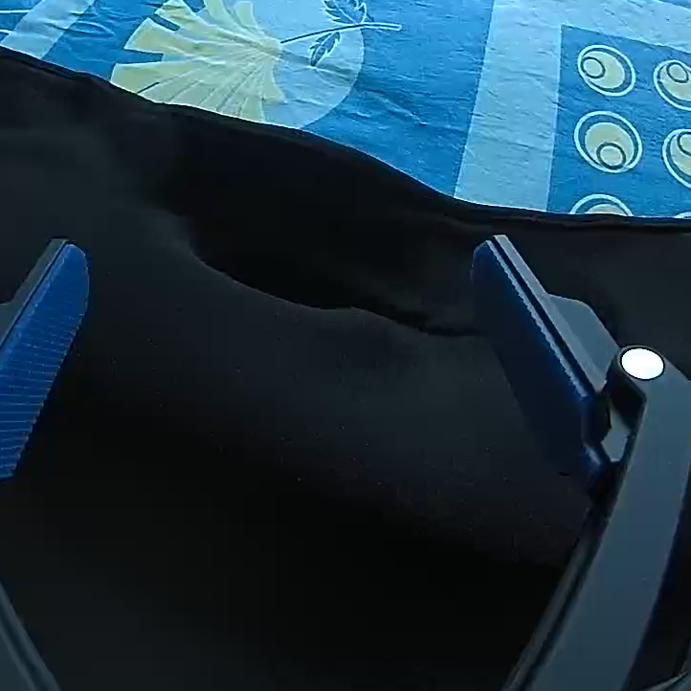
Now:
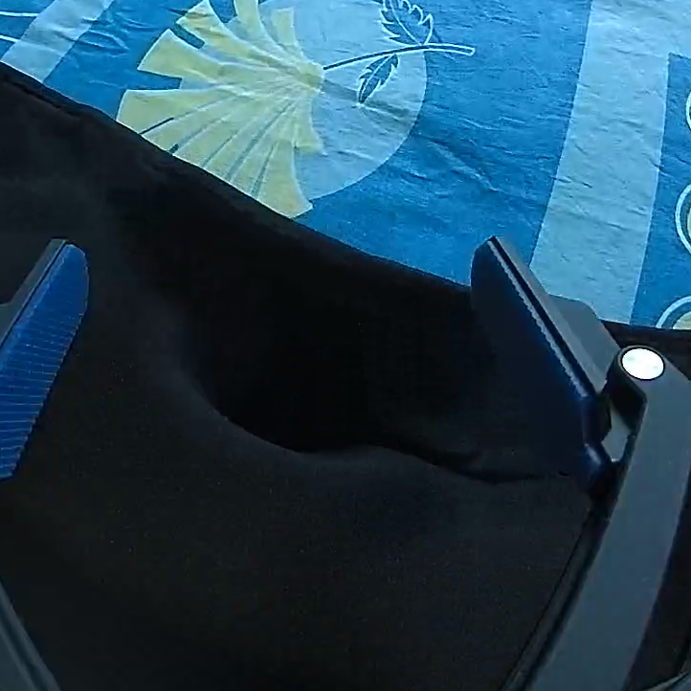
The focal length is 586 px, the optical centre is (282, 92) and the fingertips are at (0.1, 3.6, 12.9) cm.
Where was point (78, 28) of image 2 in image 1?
[66, 19]
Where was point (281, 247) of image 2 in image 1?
[260, 160]
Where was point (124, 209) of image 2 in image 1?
[126, 146]
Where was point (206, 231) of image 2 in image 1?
[197, 154]
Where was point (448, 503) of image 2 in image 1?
[414, 359]
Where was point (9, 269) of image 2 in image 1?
[17, 213]
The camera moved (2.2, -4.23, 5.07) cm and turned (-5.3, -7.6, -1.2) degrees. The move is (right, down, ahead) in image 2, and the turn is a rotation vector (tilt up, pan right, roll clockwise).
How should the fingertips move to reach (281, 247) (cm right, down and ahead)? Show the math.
Match in image 1: (260, 160)
Lens distortion: small
Without the rotation = (260, 160) rotated by (5.3, 7.6, 1.2) degrees = (337, 106)
Shift in y = 106 - 247 = -141 px
Pixels from centre = 106 - 92 = 14 px
Depth = (focal length * move down - pixels from centre * move ahead) / shift = (586 * (-4.23) - 14 * 5.07) / (-141) = (-2478.78 - 70.98) / (-141) = -2549.76 / (-141) = 18.1 cm
Right of the camera = (x - centre x) * depth / focal length = (281 - 282) * 18.1 / 586 = 0.0 cm
Down from the camera = (y - centre y) * depth / focal length = (247 - 92) * 18.1 / 586 = 4.8 cm
Offset = (right, down, depth) - fingertips = (0.0, 4.8, 18.1) - (0.1, 3.6, 12.9) = (-0.1, 1.2, 5.2) cm
Between the fingers? no
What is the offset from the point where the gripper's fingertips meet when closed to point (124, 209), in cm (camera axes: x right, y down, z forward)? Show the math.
Match in image 1: (126, 146)
Lens distortion: small
Without the rotation = (126, 146) rotated by (5.3, 7.6, 1.2) degrees = (207, 89)
Shift in y = 89 - 209 = -120 px
Pixels from centre = 89 - 92 = -3 px
Depth = (focal length * move down - pixels from centre * move ahead) / shift = (586 * (-4.23) - (-3) * 5.07) / (-120) = (-2478.78 - (-15.21)) / (-120) = -2463.57 / (-120) = 20.5 cm
Right of the camera ≈ -5.7 cm
Down from the camera ≈ 4.2 cm
Offset = (right, down, depth) - fingertips = (-5.7, 4.2, 20.5) - (0.1, 3.6, 12.9) = (-5.8, 0.6, 7.6) cm
Between the fingers? no
